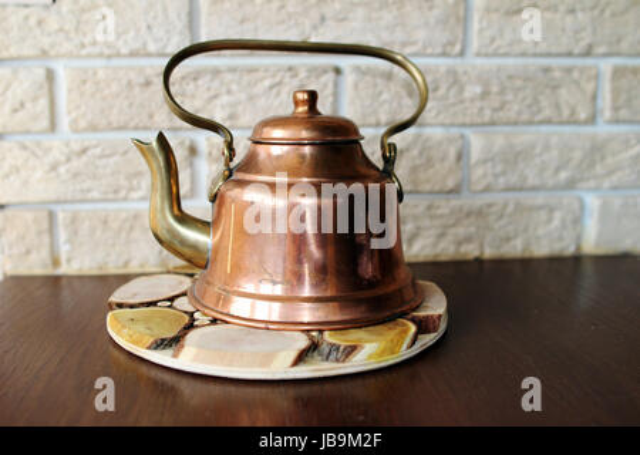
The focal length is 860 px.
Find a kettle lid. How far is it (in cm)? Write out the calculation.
Position in the image: (305, 124)
Edge pixels: (253, 128), (354, 124)
Size in pixels = √((354 − 253)² + (128 − 124)²) = 101 px
Actual size ≈ 7.2 cm
Distance = focal length × actual size / size in pixels = 860 × 7.2 / 101 = 61.3 cm
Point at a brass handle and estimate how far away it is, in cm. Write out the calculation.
Position in the image: (299, 49)
Edge pixels: (165, 71), (424, 100)
Size in pixels = √((424 − 165)² + (100 − 71)²) = 261 px
Actual size ≈ 19.9 cm
Distance = focal length × actual size / size in pixels = 860 × 19.9 / 261 = 65.6 cm
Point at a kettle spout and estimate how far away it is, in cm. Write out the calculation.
Position in the image: (169, 206)
Edge pixels: (148, 142), (196, 266)
Size in pixels = √((196 − 148)² + (266 − 142)²) = 133 px
Actual size ≈ 10.1 cm
Distance = focal length × actual size / size in pixels = 860 × 10.1 / 133 = 65.3 cm
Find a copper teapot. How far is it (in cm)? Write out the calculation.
Position in the image: (268, 185)
Edge pixels: (214, 43), (339, 327)
Size in pixels = √((339 − 214)² + (327 − 43)²) = 310 px
Actual size ≈ 21.9 cm
Distance = focal length × actual size / size in pixels = 860 × 21.9 / 310 = 60.8 cm
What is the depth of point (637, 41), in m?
0.824
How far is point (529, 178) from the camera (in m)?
0.834
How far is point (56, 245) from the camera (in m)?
0.797
